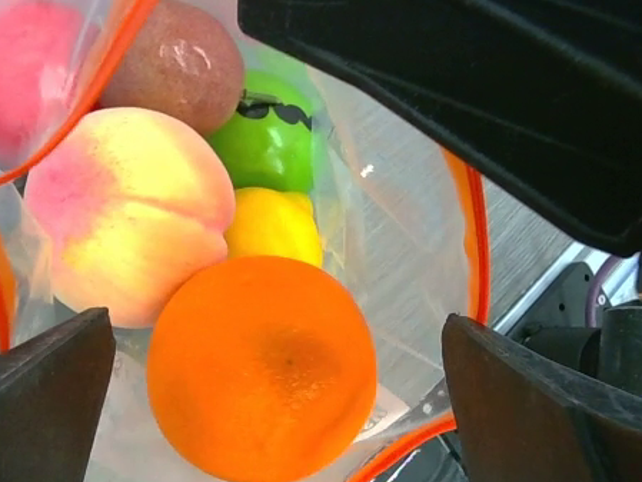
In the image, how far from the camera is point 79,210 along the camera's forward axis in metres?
0.183

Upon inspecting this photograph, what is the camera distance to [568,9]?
0.264 feet

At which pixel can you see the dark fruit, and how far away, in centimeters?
(175, 60), 22.4 centimeters

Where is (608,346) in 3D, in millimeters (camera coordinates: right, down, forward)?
(173, 64, 344)

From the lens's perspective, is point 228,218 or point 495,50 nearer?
point 495,50

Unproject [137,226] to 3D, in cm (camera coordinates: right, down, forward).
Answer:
(-6.2, -0.5, 18.7)

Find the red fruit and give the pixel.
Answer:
[17, 72]

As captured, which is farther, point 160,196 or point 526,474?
point 160,196

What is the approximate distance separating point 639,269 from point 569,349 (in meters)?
0.333

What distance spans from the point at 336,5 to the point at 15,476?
97 millimetres

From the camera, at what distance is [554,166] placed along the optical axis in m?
0.091

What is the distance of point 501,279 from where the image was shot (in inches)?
17.53

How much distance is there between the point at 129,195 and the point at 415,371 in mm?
266

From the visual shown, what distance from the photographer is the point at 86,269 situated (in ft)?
0.602

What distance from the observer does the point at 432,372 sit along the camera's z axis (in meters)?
0.399

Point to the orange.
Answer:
(260, 371)

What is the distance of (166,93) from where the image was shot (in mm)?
223

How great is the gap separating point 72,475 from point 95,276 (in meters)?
0.082

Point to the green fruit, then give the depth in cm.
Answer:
(270, 143), 27.3 cm

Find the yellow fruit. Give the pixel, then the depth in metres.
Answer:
(273, 225), 0.250 metres

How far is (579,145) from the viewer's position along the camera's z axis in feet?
0.289
